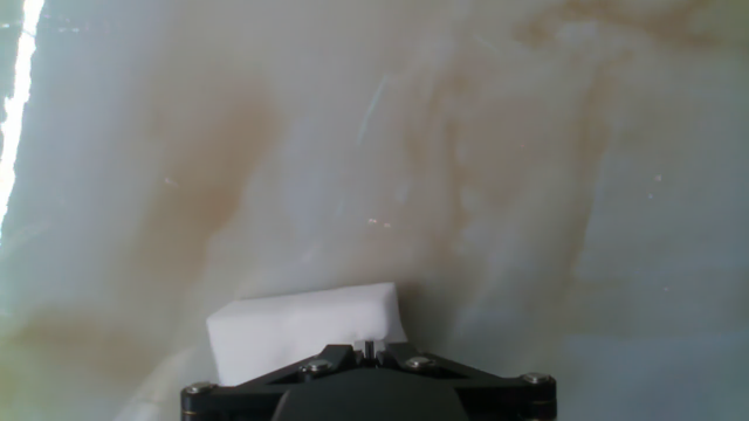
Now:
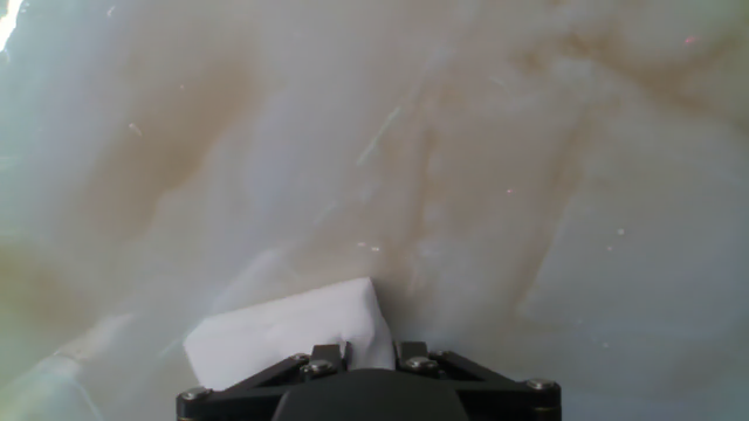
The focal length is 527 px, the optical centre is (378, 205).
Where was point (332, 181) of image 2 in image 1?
[363, 187]
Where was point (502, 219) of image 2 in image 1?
[535, 191]
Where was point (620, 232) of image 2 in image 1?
[653, 181]
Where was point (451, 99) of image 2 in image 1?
[463, 86]
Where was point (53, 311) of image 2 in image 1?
[120, 361]
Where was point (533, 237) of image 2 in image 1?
[568, 203]
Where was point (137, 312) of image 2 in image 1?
[201, 347]
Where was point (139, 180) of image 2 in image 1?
[178, 223]
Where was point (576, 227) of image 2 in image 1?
[609, 185]
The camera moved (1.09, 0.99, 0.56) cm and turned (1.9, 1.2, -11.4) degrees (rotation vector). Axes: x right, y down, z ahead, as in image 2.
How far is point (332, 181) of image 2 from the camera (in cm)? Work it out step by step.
In image 1: (363, 187)
Lens distortion: small
Corrected for the turn = (363, 187) rotated by (-1.9, -1.2, 11.4) degrees = (354, 201)
Shift in x = 354 - 332 = 22 px
Pixels from centre = 354 - 378 = -24 px
Depth = (focal length * move right - pixels from centre * move ahead) / shift = (527 * 1.09 - (-24) * 0.56) / 22 = (574.43 - (-13.44)) / 22 = 587.87 / 22 = 26.7 cm
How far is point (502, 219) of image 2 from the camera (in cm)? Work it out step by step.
In image 1: (535, 191)
Lens distortion: small
Corrected for the turn = (535, 191) rotated by (-1.9, -1.2, 11.4) degrees = (521, 238)
Shift in x = 521 - 502 = 19 px
Pixels from centre = 521 - 378 = 143 px
Depth = (focal length * move right - pixels from centre * move ahead) / shift = (527 * 1.09 - 143 * 0.56) / 19 = (574.43 - 80.08) / 19 = 494.35 / 19 = 26.0 cm
